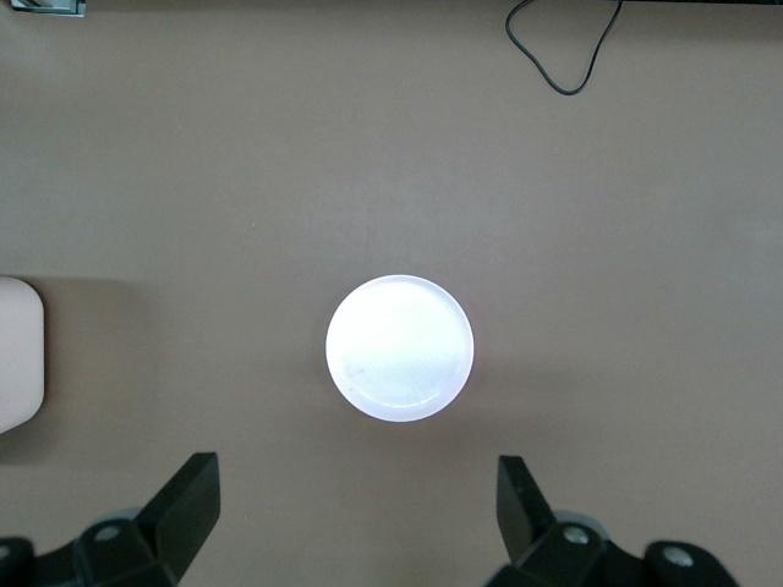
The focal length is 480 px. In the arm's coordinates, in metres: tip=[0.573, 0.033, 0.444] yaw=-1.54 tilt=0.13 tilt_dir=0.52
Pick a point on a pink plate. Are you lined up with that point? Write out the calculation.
Pink plate: pixel (399, 347)
Where the gripper would land: (403, 340)
Gap right in the picture ≈ -0.005 m
Gap up in the picture ≈ -0.011 m
Picture right, in the arm's axes = (cos(yaw), sin(yaw)) = (cos(-1.54), sin(-1.54)) = (0.031, -1.000)
Picture up, in the arm's axes = (-sin(yaw), cos(yaw)) = (1.000, 0.031)
Move = gap right × picture right + gap up × picture up = -0.005 × (0.031, -1.000) + (-0.011) × (1.000, 0.031) = (-0.011, 0.005) m
New position = tip + move = (0.573, 0.033) + (-0.011, 0.005) = (0.562, 0.038) m
Length of the move = √((-0.011)² + 0.005²) = 0.012 m
Lined up (within 0.02 m)? 0.012 < 0.02, so yes
